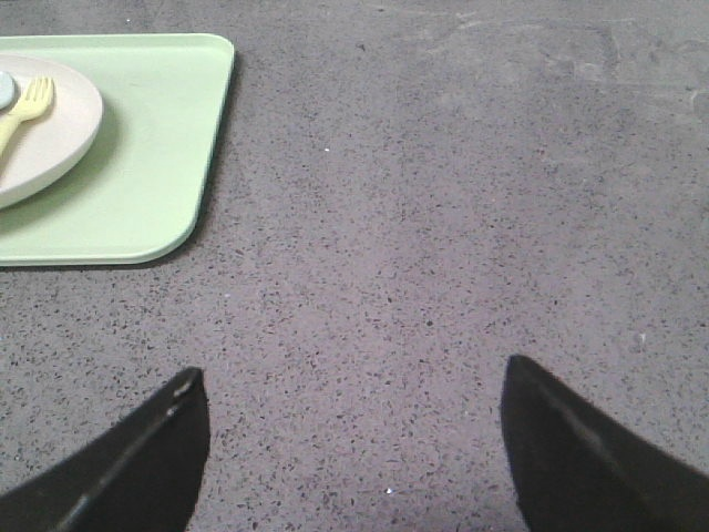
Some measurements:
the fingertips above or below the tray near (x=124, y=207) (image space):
Below
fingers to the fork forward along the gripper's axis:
35 centimeters
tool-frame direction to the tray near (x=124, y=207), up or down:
Down
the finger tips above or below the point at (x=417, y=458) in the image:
Above
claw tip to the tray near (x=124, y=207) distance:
30 centimeters
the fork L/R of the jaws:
Left
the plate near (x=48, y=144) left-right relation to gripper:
Left
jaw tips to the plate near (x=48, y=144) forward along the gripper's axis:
30 centimeters
